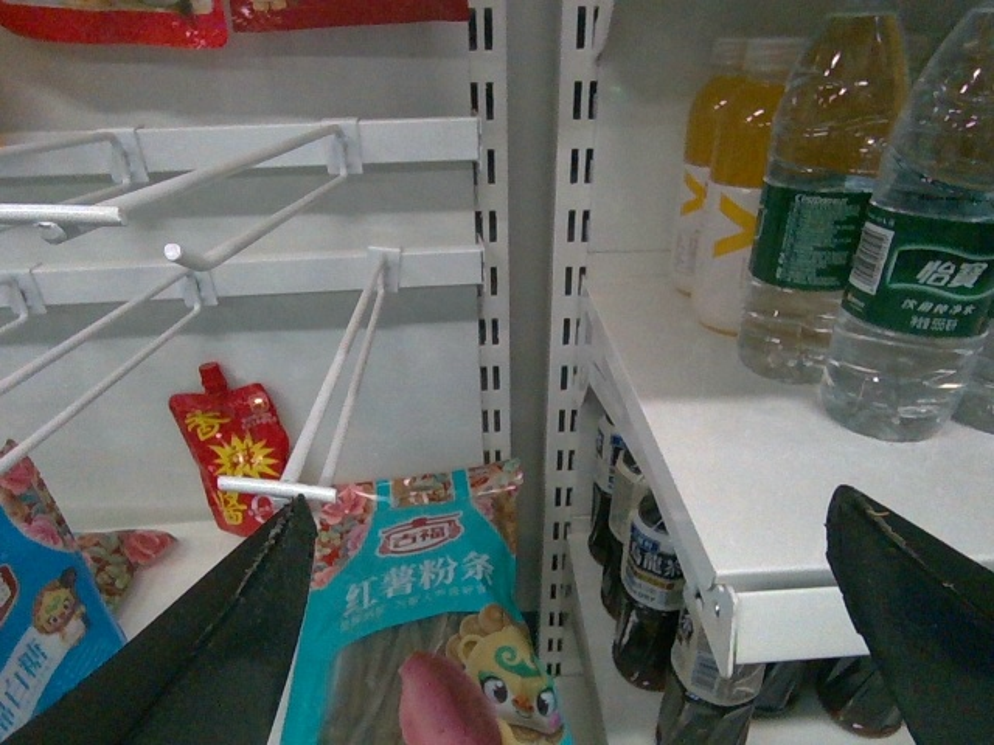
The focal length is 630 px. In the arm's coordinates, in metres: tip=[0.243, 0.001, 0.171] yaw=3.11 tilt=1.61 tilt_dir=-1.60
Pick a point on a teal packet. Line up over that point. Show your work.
Teal packet: pixel (443, 623)
Spot straight below the gripper: below the image
Gap right in the image ≈ -0.066 m
Gap up in the image ≈ 0.243 m
Image right, in the arm's axes = (cos(yaw), sin(yaw)) = (cos(3.11), sin(3.11)) = (-1.000, 0.032)
Image up, in the arm's axes = (-sin(yaw), cos(yaw)) = (-0.032, -1.000)
Move = gap right × image right + gap up × image up = -0.066 × (-1.000, 0.032) + 0.243 × (-0.032, -1.000) = (0.058, -0.245) m
Goal = tip + move = (0.243, 0.001) + (0.058, -0.245) = (0.301, -0.244) m
Distance to move = √(0.058² + (-0.245)²) = 0.252 m
Lined up to begin with (within 0.02 m)? 0.252 ≥ 0.02, so no
